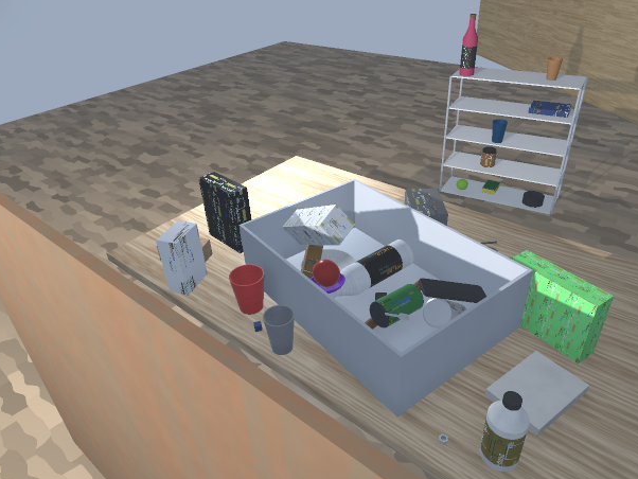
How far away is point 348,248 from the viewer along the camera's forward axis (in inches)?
58.38

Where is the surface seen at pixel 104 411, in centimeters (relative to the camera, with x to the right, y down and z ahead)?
(-46.8, 37.5, 107.4)

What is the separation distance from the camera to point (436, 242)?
4.250ft

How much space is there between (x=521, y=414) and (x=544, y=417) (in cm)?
15.6

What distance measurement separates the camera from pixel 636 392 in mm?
1013

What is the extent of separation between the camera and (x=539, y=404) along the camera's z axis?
3.197 ft

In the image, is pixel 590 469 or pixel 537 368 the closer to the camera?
pixel 590 469

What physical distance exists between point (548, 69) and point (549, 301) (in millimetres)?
1836

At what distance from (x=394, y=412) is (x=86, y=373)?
0.64 meters

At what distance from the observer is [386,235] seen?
1.46 meters

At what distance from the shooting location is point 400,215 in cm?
137.5

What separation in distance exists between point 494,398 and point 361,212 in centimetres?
69.1

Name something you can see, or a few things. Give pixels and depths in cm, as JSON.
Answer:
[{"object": "cup", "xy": [248, 294], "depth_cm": 121.3}, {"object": "can", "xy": [396, 305], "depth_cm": 114.6}, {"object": "box", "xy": [539, 390], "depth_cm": 100.1}, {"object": "phone", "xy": [452, 290], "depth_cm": 111.0}]

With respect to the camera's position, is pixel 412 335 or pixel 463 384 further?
pixel 412 335

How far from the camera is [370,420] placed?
986 mm

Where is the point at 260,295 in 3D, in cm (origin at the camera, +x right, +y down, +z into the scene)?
(-14.7, 13.9, 123.8)

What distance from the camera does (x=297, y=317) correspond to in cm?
121.6

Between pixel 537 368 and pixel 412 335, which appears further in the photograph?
pixel 412 335
